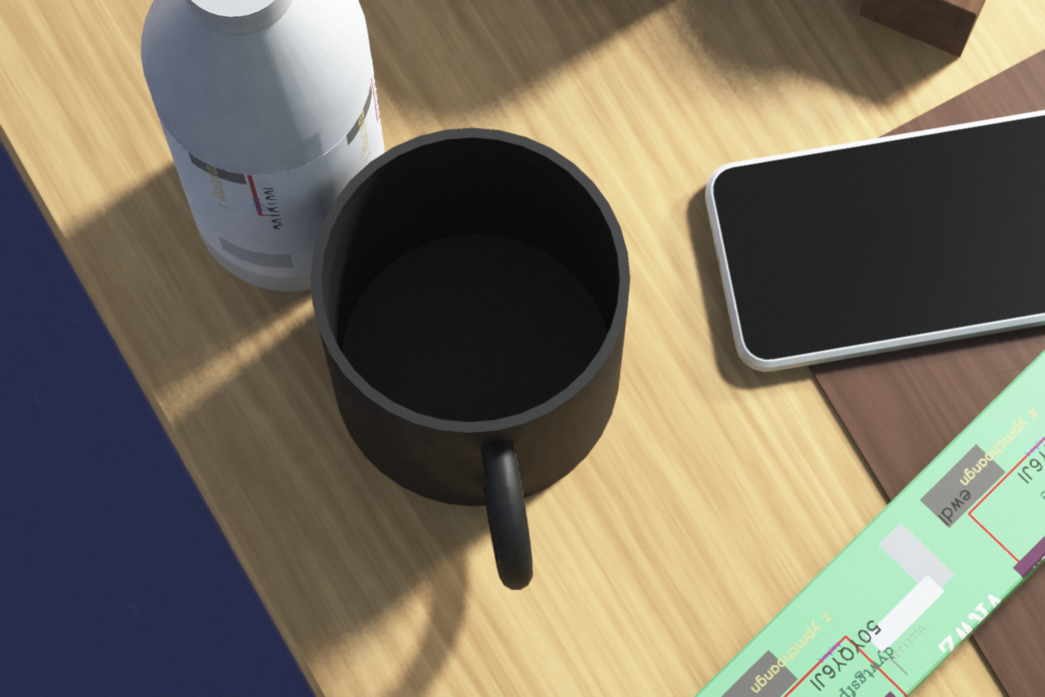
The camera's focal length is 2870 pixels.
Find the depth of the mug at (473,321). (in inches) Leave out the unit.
35.5

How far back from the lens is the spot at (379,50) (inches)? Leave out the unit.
36.6

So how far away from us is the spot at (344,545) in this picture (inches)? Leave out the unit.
34.8

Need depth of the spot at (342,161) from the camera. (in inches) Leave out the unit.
32.3

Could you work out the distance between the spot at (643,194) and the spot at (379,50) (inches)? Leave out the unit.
3.9

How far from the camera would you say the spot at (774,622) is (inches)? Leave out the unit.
33.0

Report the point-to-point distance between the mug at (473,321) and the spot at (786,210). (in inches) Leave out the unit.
4.1

